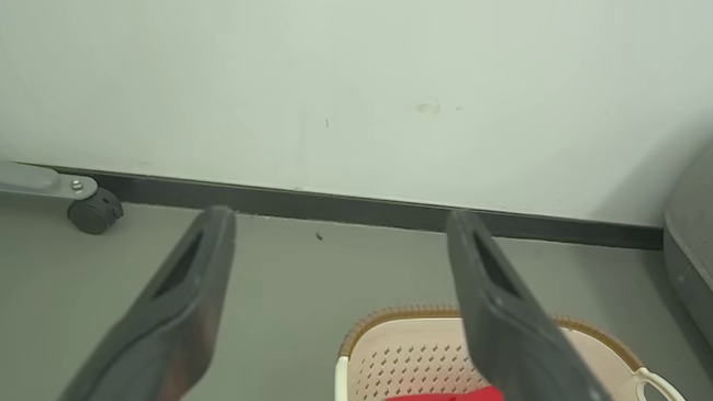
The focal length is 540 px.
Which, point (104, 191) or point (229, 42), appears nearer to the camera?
point (229, 42)

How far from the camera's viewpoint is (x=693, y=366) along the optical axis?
69.7cm

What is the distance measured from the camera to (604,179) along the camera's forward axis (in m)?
0.78

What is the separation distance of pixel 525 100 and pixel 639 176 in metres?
0.23

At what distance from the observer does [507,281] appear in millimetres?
93

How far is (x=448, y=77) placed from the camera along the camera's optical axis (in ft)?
2.16

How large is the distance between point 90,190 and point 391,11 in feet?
1.43

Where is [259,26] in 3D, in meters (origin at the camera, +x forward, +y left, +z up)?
(0.602, 0.111, 0.199)

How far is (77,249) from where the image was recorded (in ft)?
2.14

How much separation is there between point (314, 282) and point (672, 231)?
0.49 meters

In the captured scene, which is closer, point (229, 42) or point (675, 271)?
point (229, 42)

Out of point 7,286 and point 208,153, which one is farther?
point 208,153

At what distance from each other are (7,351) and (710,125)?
913 mm

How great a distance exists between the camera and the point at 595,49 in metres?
0.65

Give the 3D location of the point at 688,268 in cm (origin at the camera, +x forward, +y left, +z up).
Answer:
(69.7, -43.5, -9.0)

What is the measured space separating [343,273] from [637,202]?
46.3cm

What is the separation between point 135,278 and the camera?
638 millimetres

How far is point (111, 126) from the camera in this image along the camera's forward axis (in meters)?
0.67

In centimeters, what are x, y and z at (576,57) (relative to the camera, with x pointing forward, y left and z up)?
(65.2, -26.8, 17.4)

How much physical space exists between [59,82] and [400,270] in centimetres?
49.9

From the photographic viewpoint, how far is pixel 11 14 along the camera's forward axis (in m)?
0.57
